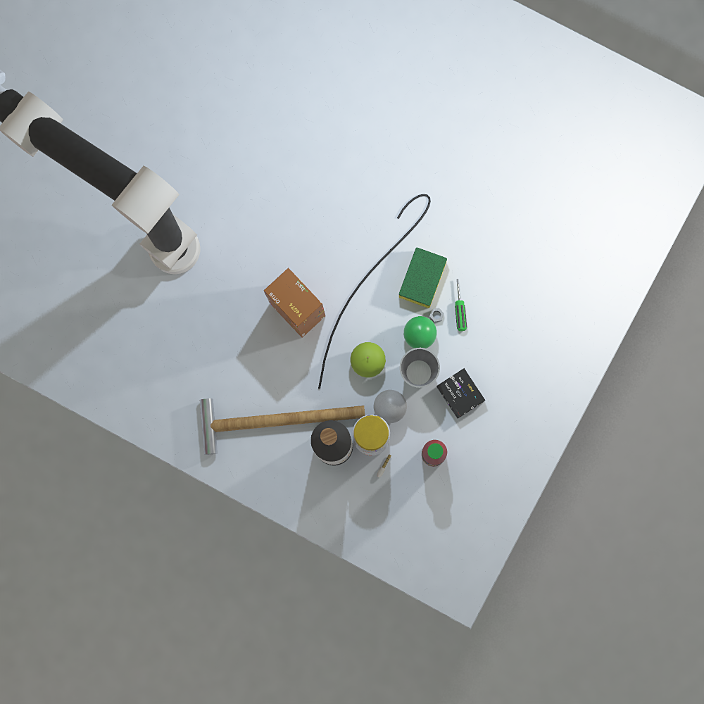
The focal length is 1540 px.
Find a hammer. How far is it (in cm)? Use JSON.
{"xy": [266, 421], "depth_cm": 307.2}
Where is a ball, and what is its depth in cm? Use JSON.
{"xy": [390, 405], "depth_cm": 302.9}
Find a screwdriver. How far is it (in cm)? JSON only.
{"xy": [460, 312], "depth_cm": 309.7}
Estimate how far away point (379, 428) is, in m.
2.958
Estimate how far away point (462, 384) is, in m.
3.073
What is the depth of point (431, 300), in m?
3.082
